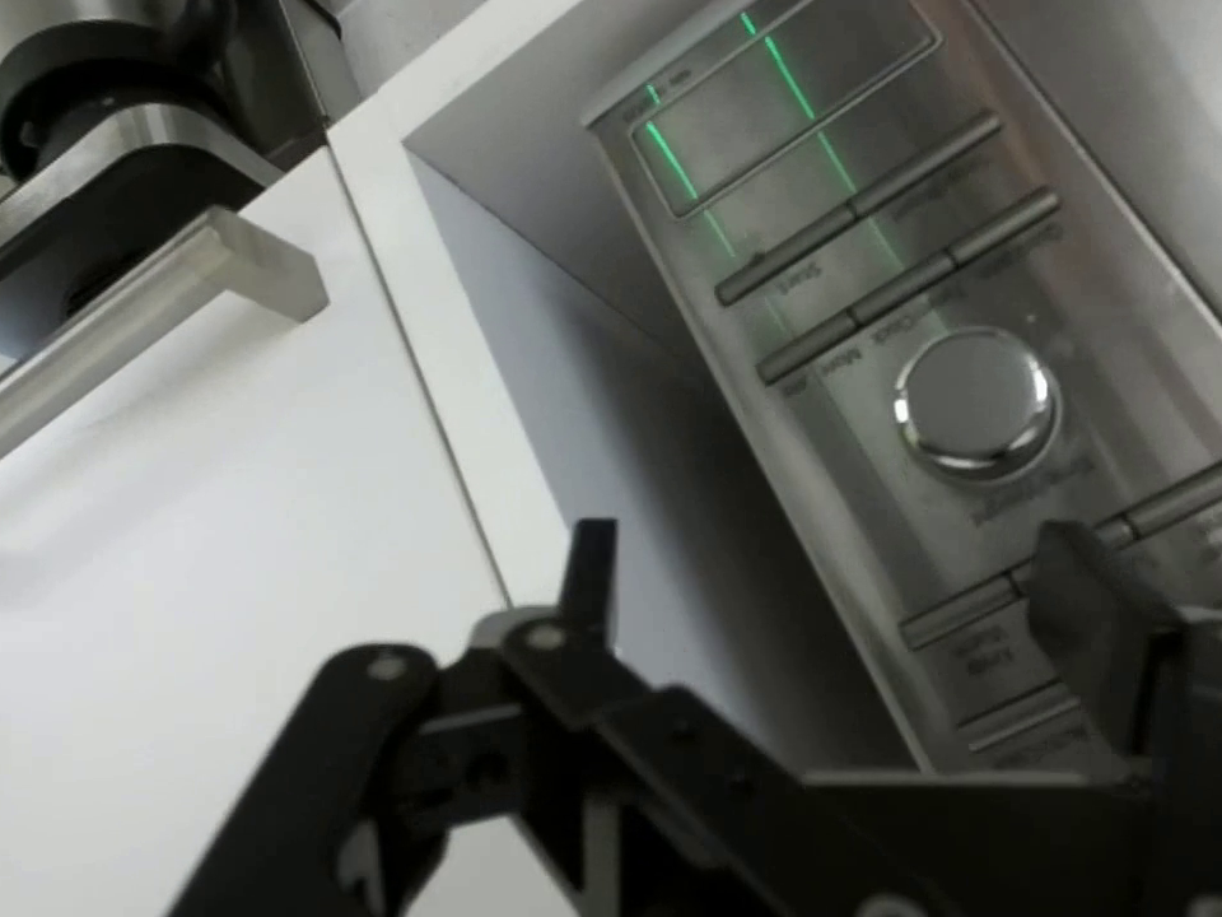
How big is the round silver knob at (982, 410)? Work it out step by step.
True span ≈ 2.9 cm
Edges: (926, 346), (1028, 463)
Apparent span = √((1028 − 926)² + (463 − 346)²) = 155 px
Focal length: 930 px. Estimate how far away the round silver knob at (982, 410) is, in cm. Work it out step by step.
Distance = focal length × true span / apparent span = 930 × 2.9 / 155 = 17.4 cm
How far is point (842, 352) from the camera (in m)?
0.20
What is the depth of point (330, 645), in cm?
21.9
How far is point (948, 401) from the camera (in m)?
0.17
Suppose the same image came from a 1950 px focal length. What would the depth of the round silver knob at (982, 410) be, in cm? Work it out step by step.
Distance = focal length × true span / apparent span = 1950 × 2.9 / 155 = 36.5 cm
